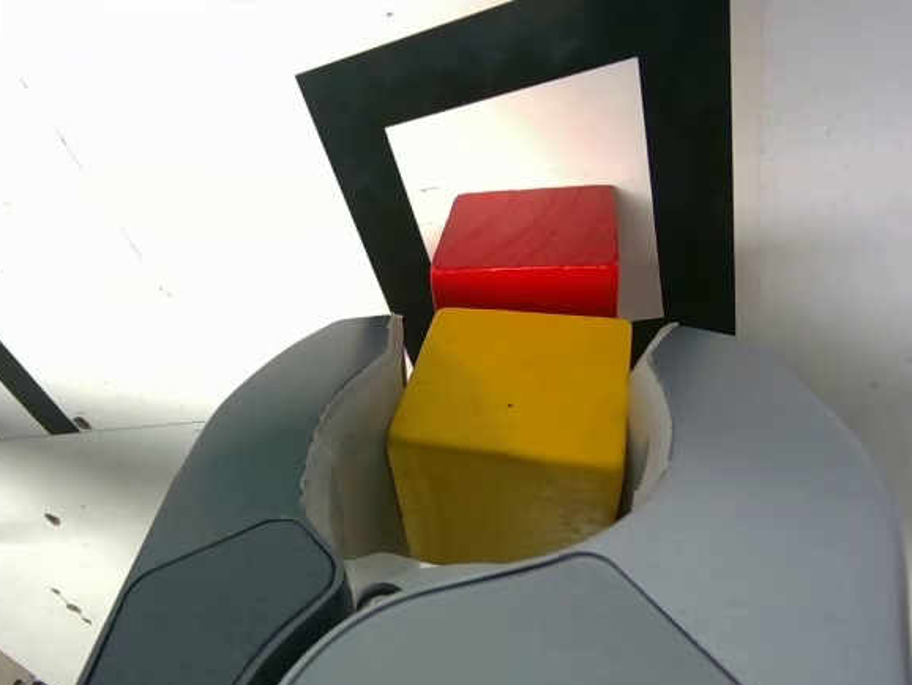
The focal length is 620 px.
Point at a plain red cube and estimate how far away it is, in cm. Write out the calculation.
Location: (535, 251)
Edge pixels: (436, 251), (617, 251)
Size in pixels = 617 - 436 = 181 px
Real size: about 4.0 cm
Distance = focal length * real size / size in pixels = 620 * 4.0 / 181 = 13.7 cm
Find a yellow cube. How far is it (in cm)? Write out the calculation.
Location: (507, 433)
Edge pixels: (390, 432), (623, 445)
Size in pixels = sqrt((623 - 390)^2 + (445 - 432)^2) = 233 px
Real size: about 3.8 cm
Distance = focal length * real size / size in pixels = 620 * 3.8 / 233 = 10.1 cm
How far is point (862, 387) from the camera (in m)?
0.17
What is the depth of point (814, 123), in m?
0.14
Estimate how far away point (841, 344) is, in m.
0.17
